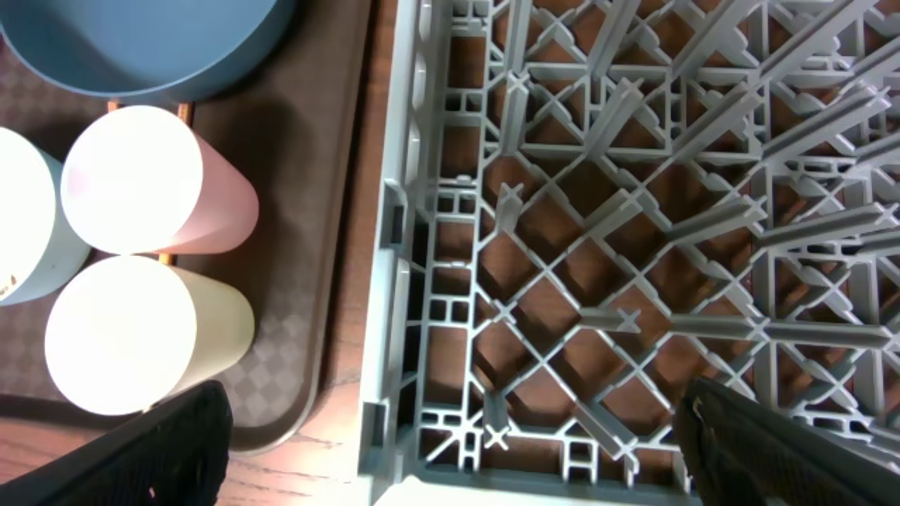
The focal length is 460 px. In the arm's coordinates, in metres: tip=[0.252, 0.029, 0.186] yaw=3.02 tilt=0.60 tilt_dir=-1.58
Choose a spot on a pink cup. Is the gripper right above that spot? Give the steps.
Pink cup: pixel (158, 196)
Where the gripper would land: (470, 360)
Gap right in the image ≈ -0.153 m
Gap up in the image ≈ 0.083 m
Image right, in the arm's axes = (cos(yaw), sin(yaw)) = (cos(3.02), sin(3.02)) = (-0.993, 0.121)
Image up, in the arm's axes = (-sin(yaw), cos(yaw)) = (-0.121, -0.993)
Move = gap right × image right + gap up × image up = -0.153 × (-0.993, 0.121) + 0.083 × (-0.121, -0.993) = (0.142, -0.101) m
New position = tip + move = (0.252, 0.029) + (0.142, -0.101) = (0.394, -0.072) m
Length of the move = √(0.142² + (-0.101)²) = 0.174 m
Lined up (within 0.02 m)? 0.174 ≥ 0.02, so no
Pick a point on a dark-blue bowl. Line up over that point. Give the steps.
Dark-blue bowl: pixel (148, 51)
Where the gripper would land: (470, 360)
Gap right in the image ≈ -0.234 m
Gap up in the image ≈ 0.217 m
Image right, in the arm's axes = (cos(yaw), sin(yaw)) = (cos(3.02), sin(3.02)) = (-0.993, 0.121)
Image up, in the arm's axes = (-sin(yaw), cos(yaw)) = (-0.121, -0.993)
Move = gap right × image right + gap up × image up = -0.234 × (-0.993, 0.121) + 0.217 × (-0.121, -0.993) = (0.206, -0.244) m
New position = tip + move = (0.252, 0.029) + (0.206, -0.244) = (0.458, -0.215) m
Length of the move = √(0.206² + (-0.244)²) = 0.319 m
Lined up before moving (within 0.02 m)? 0.319 ≥ 0.02, so no
